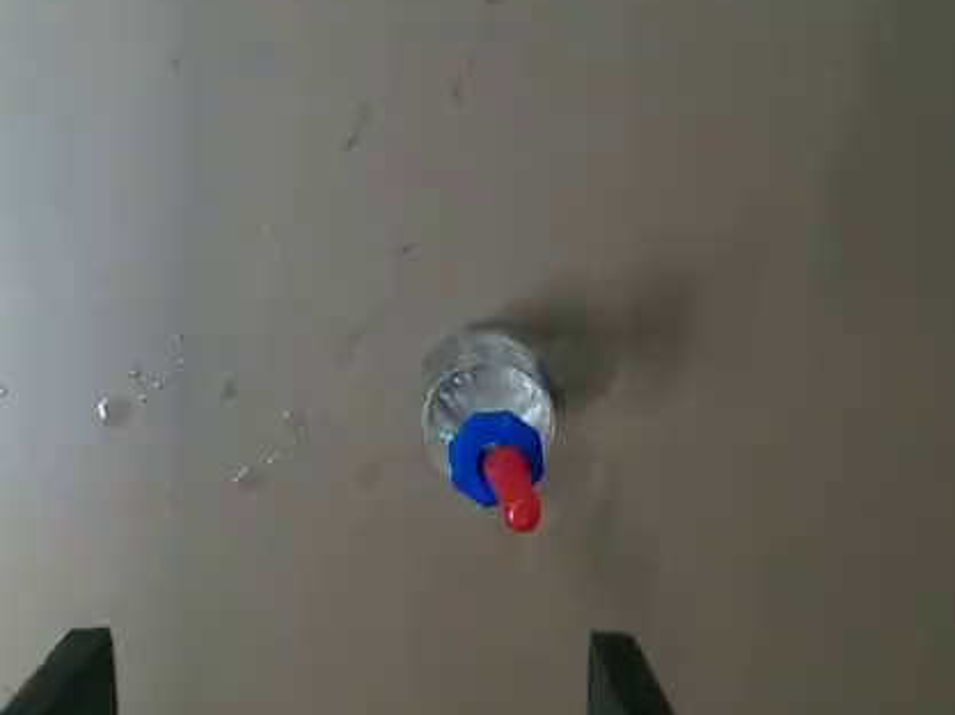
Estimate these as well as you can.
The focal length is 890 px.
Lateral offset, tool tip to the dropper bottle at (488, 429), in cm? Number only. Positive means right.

3.8

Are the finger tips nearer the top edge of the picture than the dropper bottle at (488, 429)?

no

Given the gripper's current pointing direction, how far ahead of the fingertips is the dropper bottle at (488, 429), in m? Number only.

0.172

